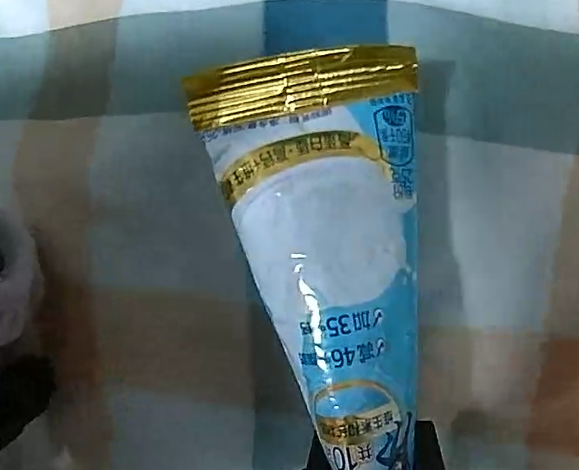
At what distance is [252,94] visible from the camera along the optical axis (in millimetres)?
82

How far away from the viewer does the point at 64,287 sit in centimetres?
13.9

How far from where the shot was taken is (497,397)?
0.111 meters

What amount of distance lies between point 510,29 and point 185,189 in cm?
8.8

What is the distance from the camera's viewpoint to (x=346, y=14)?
11.3 cm

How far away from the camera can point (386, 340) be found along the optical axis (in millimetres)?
83

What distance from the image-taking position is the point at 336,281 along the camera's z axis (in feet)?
0.270

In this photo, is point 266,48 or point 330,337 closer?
point 330,337

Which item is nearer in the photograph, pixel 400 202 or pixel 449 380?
pixel 400 202

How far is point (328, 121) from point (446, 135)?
42 mm

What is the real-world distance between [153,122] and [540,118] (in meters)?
0.095

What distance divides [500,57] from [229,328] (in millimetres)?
94

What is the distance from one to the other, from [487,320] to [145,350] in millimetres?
90

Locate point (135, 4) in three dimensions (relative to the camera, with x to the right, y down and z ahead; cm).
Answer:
(-4.5, -6.5, 12.7)

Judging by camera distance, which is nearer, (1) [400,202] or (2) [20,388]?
(1) [400,202]

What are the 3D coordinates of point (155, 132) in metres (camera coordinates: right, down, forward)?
(-0.035, -0.027, 0.128)

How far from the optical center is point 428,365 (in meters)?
0.114

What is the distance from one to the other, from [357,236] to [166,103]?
71mm

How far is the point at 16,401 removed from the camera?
0.122m

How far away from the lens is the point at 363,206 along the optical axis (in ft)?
0.268

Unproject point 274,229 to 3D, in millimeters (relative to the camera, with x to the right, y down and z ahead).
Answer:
(-2, -1, 83)
